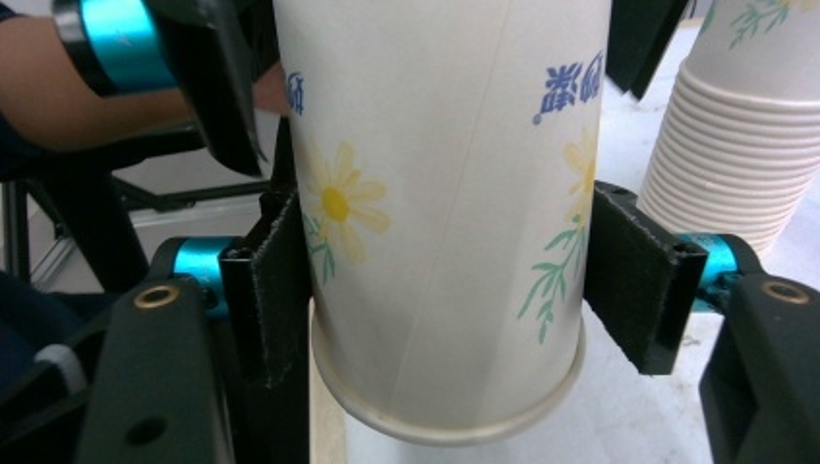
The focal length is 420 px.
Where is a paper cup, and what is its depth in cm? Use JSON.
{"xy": [445, 89], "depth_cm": 6.4}
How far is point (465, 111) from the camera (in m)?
0.065
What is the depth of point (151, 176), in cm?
151.7
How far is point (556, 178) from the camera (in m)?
0.074
